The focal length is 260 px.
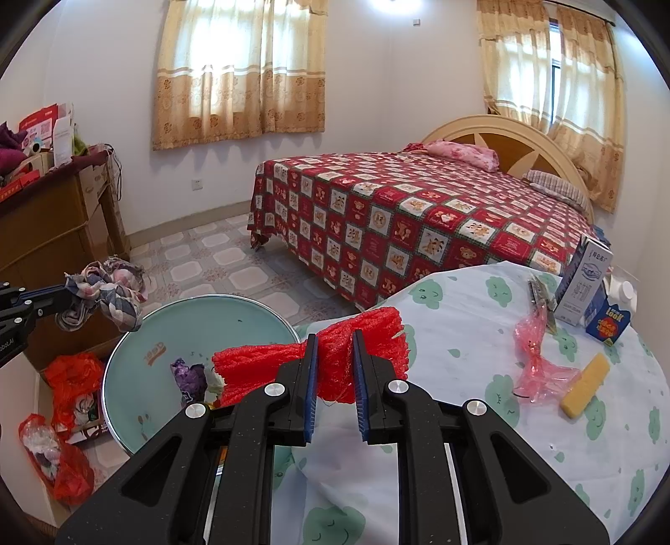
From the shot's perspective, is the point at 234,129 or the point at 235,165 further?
the point at 235,165

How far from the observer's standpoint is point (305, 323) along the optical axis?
112.9 centimetres

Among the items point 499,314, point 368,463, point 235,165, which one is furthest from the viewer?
point 235,165

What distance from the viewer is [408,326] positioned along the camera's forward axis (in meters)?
0.259

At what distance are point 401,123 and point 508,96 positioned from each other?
1.333 metres

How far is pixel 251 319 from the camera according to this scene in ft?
1.016

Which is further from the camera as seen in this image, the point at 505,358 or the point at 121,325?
the point at 505,358

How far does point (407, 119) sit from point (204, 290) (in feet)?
9.019

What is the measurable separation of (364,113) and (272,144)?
3.874ft

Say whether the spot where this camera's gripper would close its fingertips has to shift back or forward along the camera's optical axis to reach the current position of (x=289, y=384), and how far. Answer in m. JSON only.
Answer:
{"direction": "back", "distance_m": 0.047}

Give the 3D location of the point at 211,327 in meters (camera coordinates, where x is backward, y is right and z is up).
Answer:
(-0.318, -0.163, -0.070)

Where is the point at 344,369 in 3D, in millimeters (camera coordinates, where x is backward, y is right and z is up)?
(-113, 6, -43)

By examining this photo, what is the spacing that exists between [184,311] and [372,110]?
3016mm

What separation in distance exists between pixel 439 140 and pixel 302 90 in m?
1.386

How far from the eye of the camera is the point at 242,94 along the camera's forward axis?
1591 millimetres

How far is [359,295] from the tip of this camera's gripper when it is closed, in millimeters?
854

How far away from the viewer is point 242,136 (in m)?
1.776

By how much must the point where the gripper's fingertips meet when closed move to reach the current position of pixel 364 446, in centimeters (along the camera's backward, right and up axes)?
(-2.1, 2.2, -8.2)

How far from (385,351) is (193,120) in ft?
6.803

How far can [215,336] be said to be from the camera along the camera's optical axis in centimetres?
32.7

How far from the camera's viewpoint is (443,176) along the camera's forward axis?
114.7 cm

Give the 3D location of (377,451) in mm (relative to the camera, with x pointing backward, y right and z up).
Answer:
(-146, 31, -121)

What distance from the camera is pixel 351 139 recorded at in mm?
2558

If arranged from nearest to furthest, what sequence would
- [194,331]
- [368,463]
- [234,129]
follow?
[368,463] → [194,331] → [234,129]

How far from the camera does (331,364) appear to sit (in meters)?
0.113

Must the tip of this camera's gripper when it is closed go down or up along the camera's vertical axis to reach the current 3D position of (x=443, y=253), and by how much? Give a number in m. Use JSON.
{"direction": "up", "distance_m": 0.094}

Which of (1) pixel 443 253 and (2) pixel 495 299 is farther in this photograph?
(1) pixel 443 253
